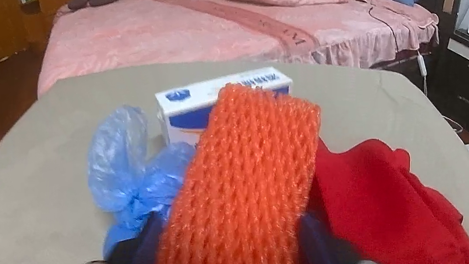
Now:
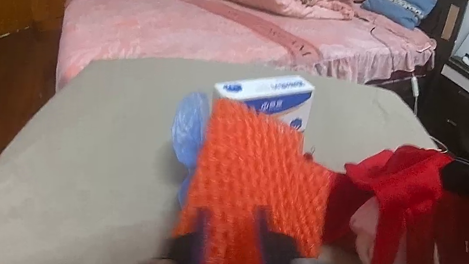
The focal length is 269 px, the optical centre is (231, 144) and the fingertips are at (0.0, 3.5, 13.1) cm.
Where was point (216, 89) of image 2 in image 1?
[157, 100]
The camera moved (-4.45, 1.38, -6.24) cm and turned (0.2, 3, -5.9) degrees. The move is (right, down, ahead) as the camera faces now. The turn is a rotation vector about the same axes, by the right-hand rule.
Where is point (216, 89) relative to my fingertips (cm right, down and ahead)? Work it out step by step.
In image 1: (157, 100)
Lens distortion: small
Corrected for the turn = (157, 100) rotated by (-0.2, -3, 5.9) degrees = (147, 92)
Parallax in x = 147 - 216 = -69 px
Pixels from centre = 147 - 231 = -84 px
Depth = (focal length * move right - pixels from centre * move ahead) / parallax = (269 * (-4.45) - (-84) * (-6.24)) / (-69) = (-1197.05 - 524.16) / (-69) = -1721.21 / (-69) = 24.9 cm
Right of the camera = (x - centre x) * depth / focal length = (216 - 231) * 24.9 / 269 = -1.4 cm
Down from the camera = (y - centre y) * depth / focal length = (89 - 144) * 24.9 / 269 = -5.1 cm
From the fingertips = (right, down, depth) - fingertips = (-1.4, -5.1, 24.9) - (0.0, 3.5, 13.1) = (-1.4, -8.6, 11.8) cm
Is that point where the fingertips would close? no
